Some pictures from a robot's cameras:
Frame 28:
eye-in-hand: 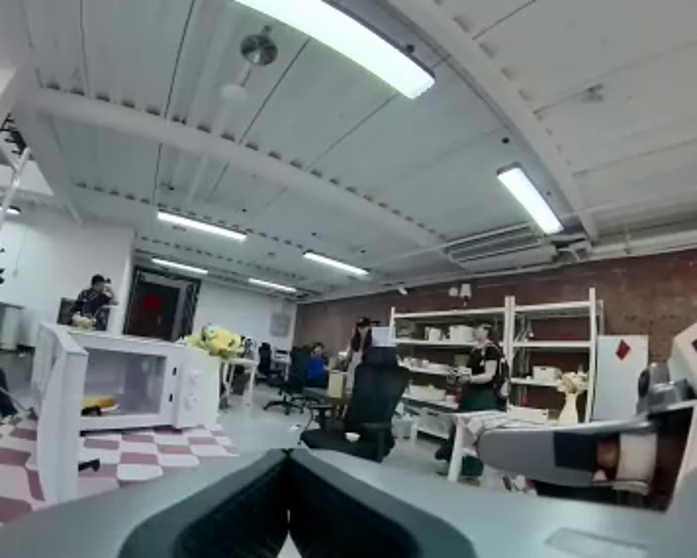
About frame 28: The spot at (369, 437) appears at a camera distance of 1.9 m.
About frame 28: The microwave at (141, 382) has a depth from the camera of 0.7 m.
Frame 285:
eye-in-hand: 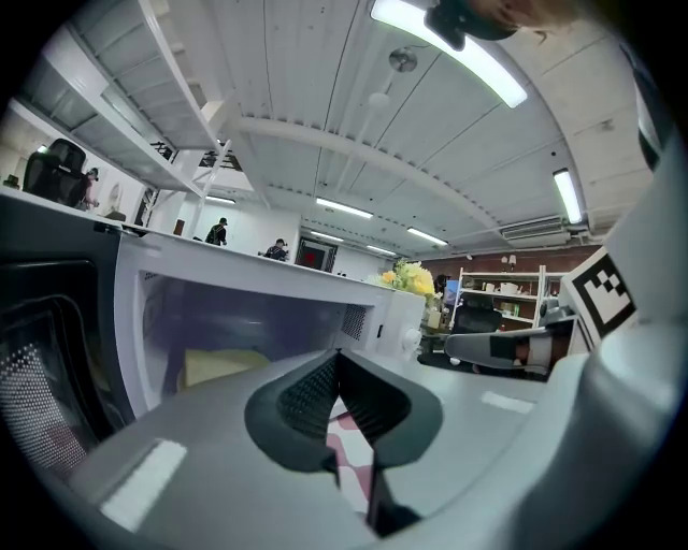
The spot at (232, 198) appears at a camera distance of 3.6 m.
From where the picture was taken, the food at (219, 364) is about 0.2 m away.
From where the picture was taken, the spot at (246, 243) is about 3.8 m away.
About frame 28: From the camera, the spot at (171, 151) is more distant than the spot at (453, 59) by 1.1 m.
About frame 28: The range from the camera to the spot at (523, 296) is 3.9 m.
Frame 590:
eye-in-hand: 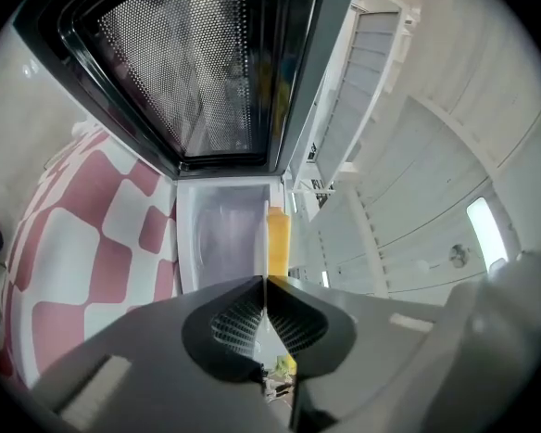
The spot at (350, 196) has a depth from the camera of 2.5 m.
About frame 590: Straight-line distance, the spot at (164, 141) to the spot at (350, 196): 2.9 m.
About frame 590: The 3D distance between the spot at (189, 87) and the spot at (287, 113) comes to 0.1 m.
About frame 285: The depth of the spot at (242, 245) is 3.8 m.
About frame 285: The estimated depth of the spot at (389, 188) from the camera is 2.8 m.
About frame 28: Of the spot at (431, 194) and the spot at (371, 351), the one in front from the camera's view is the spot at (371, 351).
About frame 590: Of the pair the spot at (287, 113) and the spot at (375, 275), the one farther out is the spot at (375, 275).
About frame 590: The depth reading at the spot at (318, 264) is 4.1 m.
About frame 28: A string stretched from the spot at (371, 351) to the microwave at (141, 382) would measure 1.8 m.
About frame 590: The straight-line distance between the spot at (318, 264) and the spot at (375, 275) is 2.4 m.
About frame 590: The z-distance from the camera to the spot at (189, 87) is 0.1 m.
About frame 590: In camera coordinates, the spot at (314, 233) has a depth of 4.4 m.
